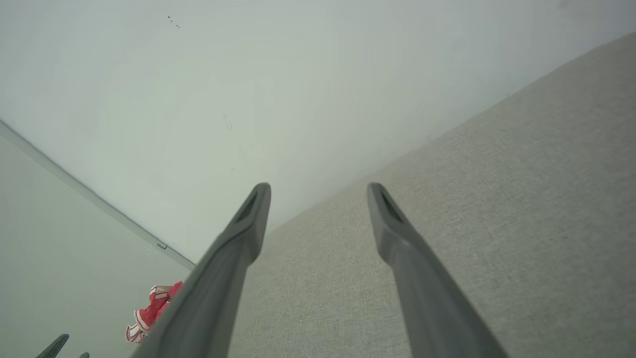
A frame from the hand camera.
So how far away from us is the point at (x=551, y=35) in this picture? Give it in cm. 45 cm
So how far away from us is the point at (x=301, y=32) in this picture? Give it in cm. 52 cm
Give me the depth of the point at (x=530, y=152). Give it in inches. 10 in
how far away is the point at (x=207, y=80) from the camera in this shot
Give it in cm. 61 cm
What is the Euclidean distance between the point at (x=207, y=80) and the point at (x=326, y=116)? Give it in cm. 32 cm
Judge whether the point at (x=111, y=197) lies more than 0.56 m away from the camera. yes
